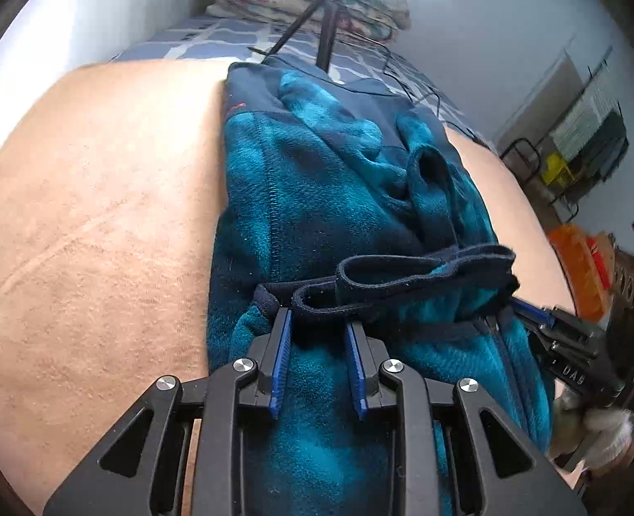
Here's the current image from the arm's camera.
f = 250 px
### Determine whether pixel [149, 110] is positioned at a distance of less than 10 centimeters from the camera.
No

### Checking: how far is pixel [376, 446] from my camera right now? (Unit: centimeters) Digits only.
9.4

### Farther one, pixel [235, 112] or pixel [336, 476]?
pixel [235, 112]

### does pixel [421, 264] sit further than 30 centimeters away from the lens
No

